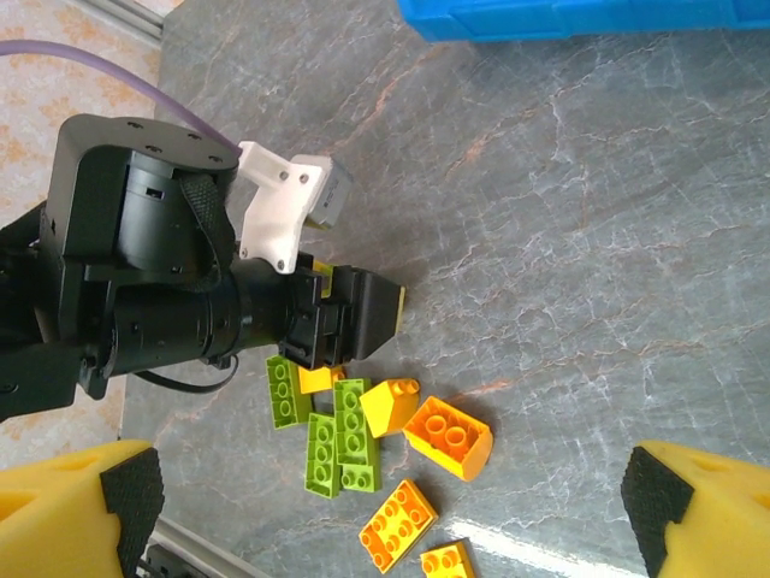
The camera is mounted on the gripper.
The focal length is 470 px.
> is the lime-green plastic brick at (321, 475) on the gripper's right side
no
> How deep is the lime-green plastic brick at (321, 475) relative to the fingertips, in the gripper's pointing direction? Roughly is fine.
21 cm
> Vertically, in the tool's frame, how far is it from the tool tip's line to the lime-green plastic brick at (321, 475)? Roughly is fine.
24 cm down
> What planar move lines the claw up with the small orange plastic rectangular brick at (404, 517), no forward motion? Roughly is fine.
1 cm right / 21 cm down
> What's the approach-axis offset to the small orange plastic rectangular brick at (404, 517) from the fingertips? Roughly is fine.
15 cm
